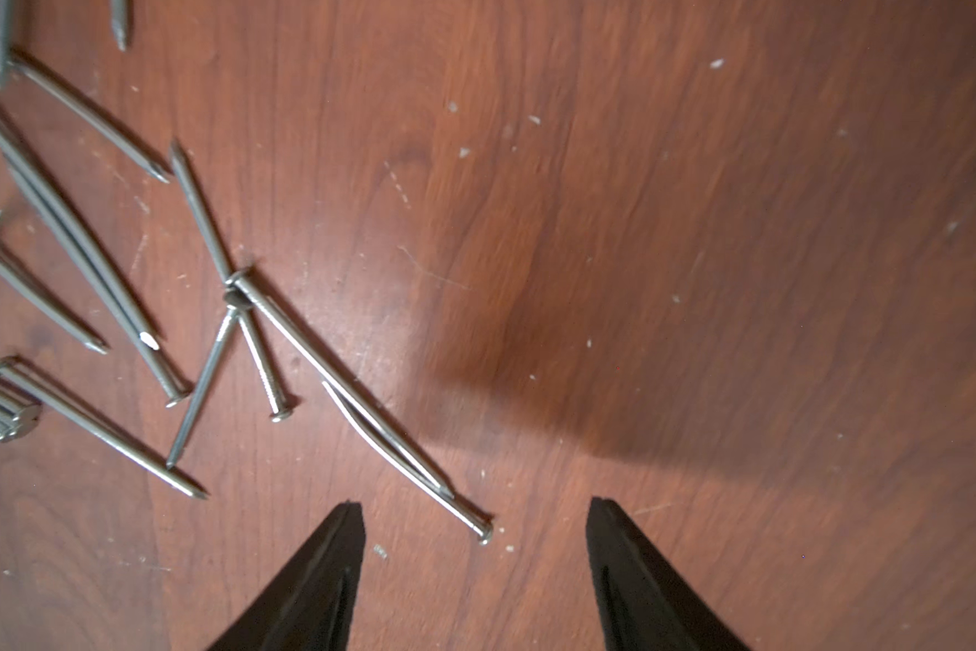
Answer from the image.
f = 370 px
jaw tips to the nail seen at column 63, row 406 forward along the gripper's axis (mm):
32
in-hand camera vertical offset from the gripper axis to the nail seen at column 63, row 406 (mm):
8 up
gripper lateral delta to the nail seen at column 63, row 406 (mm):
136 left
